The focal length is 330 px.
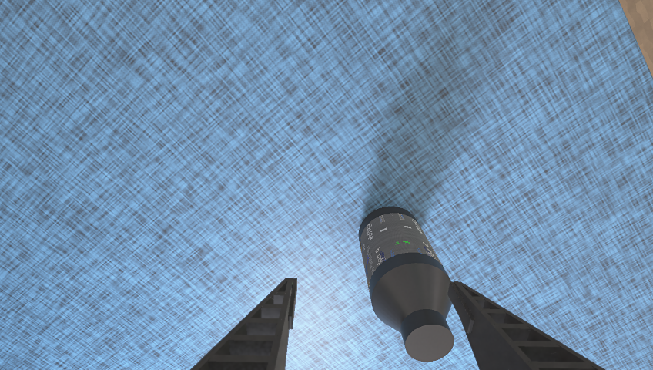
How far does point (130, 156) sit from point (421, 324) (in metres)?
0.275

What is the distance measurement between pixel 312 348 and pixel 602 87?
1.249ft

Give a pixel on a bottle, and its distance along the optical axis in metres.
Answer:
(406, 282), 0.225 metres

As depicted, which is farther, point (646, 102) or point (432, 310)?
point (646, 102)

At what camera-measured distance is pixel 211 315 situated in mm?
364

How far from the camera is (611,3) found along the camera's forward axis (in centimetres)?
25.9

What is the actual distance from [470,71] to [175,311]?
373 mm

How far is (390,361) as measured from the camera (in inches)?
15.42

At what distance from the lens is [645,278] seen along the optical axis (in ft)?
1.157

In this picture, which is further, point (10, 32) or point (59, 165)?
point (59, 165)

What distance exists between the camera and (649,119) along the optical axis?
29.2 centimetres

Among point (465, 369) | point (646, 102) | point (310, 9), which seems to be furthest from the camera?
point (465, 369)

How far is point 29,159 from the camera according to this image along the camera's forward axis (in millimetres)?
299

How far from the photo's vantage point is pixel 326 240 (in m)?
0.332

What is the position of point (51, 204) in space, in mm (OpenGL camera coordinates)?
(-259, -18, -315)

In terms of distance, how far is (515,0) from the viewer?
25.7cm

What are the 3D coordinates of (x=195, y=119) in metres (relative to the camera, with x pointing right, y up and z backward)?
(-0.112, 0.057, -0.287)

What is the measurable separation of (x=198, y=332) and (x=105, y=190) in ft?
0.598
